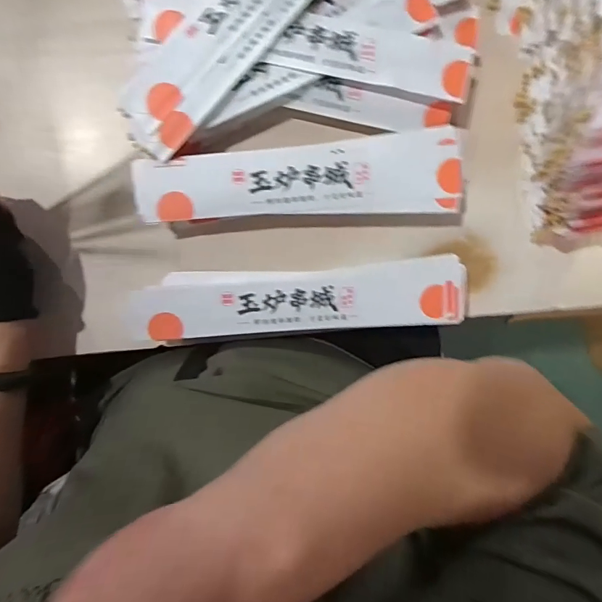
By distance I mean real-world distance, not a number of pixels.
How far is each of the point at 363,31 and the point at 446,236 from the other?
20.1 centimetres

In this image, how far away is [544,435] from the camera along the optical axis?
0.207 meters

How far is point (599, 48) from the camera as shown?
29.7 centimetres

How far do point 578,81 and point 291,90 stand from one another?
0.753 feet

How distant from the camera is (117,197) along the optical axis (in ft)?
1.277

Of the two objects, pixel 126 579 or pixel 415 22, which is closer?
pixel 126 579

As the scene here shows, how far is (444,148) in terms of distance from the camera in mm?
357

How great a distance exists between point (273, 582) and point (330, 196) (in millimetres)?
301

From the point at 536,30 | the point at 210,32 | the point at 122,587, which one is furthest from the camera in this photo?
the point at 536,30

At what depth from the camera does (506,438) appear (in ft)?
0.648

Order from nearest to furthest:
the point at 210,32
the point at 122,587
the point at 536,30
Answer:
1. the point at 122,587
2. the point at 210,32
3. the point at 536,30

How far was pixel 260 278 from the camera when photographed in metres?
0.365

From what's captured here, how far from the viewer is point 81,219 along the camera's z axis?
0.390 metres

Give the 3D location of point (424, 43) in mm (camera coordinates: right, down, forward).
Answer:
(107, -222, 353)

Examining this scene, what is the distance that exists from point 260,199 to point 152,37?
16.0 centimetres

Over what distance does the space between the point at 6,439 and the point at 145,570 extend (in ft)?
1.082

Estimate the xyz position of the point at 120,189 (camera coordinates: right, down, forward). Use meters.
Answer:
(-0.172, -0.106, 0.388)

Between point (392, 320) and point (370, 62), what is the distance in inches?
8.82

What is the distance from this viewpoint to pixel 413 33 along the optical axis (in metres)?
0.353

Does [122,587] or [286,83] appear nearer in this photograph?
[122,587]

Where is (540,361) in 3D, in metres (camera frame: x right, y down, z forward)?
(0.644, 0.163, 1.100)

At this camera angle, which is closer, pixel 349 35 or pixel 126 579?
pixel 126 579

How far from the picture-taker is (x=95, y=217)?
0.390m
